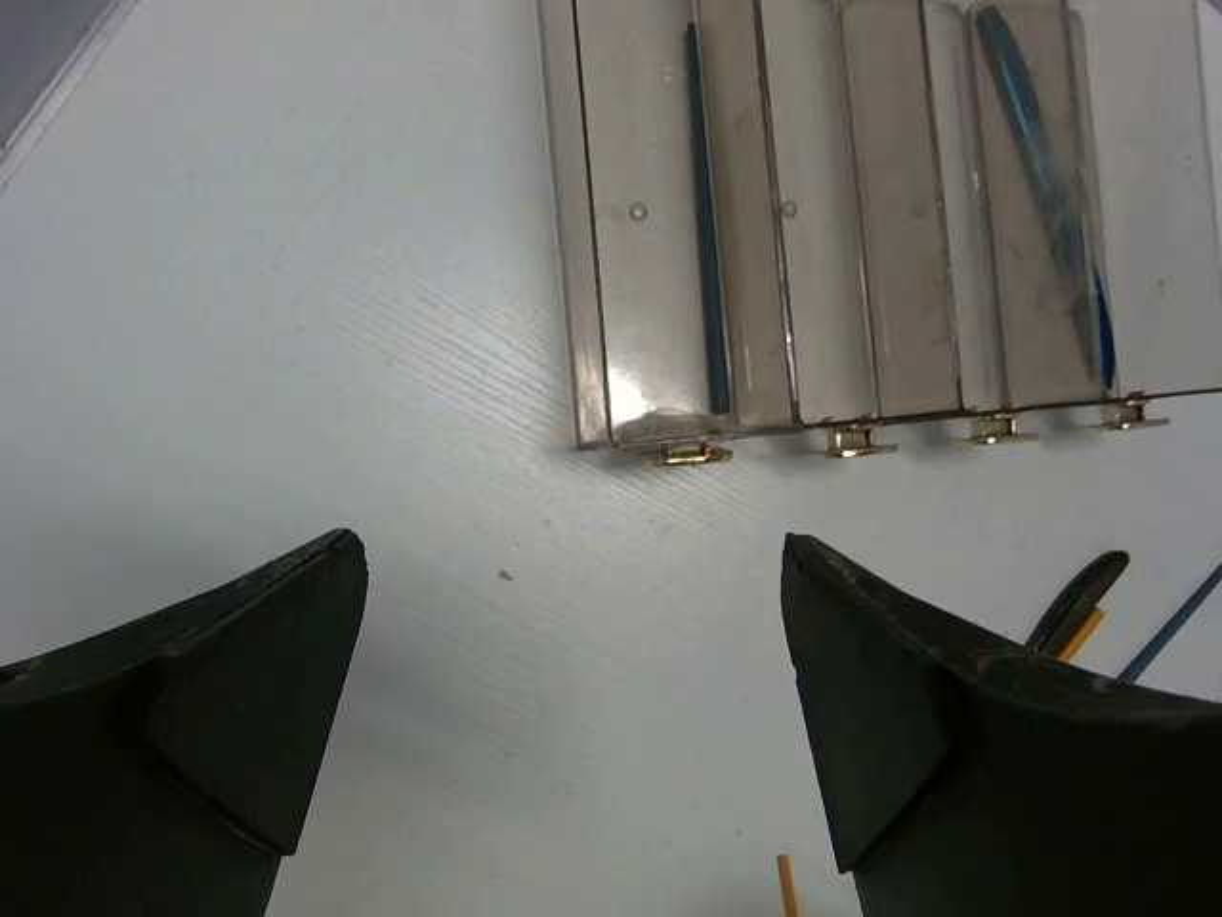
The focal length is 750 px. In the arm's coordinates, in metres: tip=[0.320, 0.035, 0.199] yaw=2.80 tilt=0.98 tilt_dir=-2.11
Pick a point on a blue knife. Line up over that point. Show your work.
Blue knife: at (1041, 153)
Going straight down, the gripper lands at: (470, 530)
Offset right in the image ≈ 0.306 m
Offset up in the image ≈ 0.206 m
Image right, in the arm's axes = (cos(yaw), sin(yaw)) = (cos(2.80), sin(2.80)) = (-0.942, 0.335)
Image up, in the arm's axes = (-sin(yaw), cos(yaw)) = (-0.335, -0.942)
Move = offset right × image right + offset up × image up = 0.306 × (-0.942, 0.335) + 0.206 × (-0.335, -0.942) = (-0.357, -0.092) m
Goal = tip + move = (0.320, 0.035) + (-0.357, -0.092) = (-0.037, -0.057) m
Length of the move = √((-0.357)² + (-0.092)²) = 0.369 m
Lined up to begin with (within 0.02 m)? 0.369 ≥ 0.02, so no
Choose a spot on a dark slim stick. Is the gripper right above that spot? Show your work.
Dark slim stick: at (707, 230)
Going straight down, the gripper lands at: (470, 530)
Offset right in the image ≈ 0.110 m
Offset up in the image ≈ 0.145 m
Image right, in the arm's axes = (cos(yaw), sin(yaw)) = (cos(2.80), sin(2.80)) = (-0.942, 0.335)
Image up, in the arm's axes = (-sin(yaw), cos(yaw)) = (-0.335, -0.942)
Move = offset right × image right + offset up × image up = 0.110 × (-0.942, 0.335) + 0.145 × (-0.335, -0.942) = (-0.152, -0.100) m
Goal = tip + move = (0.320, 0.035) + (-0.152, -0.100) = (0.168, -0.065) m
Length of the move = √((-0.152)² + (-0.100)²) = 0.182 m
Lined up (within 0.02 m)? 0.182 ≥ 0.02, so no
